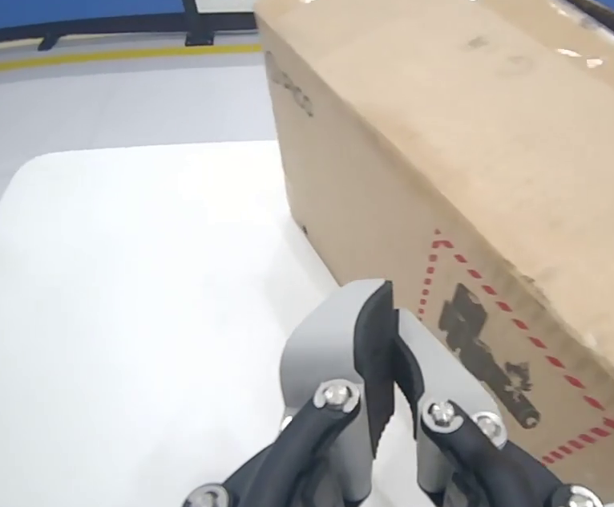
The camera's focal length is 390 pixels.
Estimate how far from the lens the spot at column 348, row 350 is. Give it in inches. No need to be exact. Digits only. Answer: 4
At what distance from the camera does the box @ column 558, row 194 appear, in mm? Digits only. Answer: 131
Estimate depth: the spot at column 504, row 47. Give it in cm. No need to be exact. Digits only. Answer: 17
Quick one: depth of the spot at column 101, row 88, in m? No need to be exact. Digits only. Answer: 1.91
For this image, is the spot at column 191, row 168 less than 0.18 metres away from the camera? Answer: No.
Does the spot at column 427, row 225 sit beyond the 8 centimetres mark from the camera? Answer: Yes.
